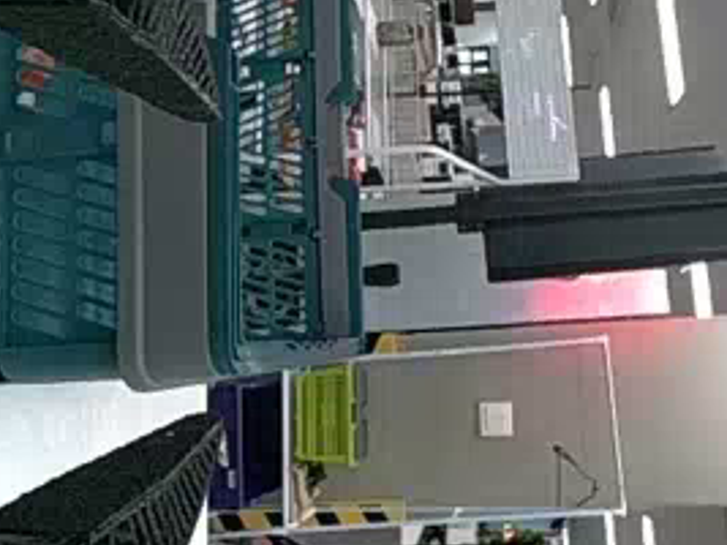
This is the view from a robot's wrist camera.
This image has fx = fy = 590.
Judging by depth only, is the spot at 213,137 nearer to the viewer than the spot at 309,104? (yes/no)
Yes.

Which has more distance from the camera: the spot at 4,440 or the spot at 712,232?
The spot at 712,232.

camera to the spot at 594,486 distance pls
2.07 m.

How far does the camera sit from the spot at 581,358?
2.18 m.

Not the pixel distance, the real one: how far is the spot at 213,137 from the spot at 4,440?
0.32 m.

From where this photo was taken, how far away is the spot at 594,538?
5.17 m.

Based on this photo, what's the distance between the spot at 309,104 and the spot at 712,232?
1.35 m.

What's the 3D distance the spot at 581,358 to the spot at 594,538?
3.87 m.

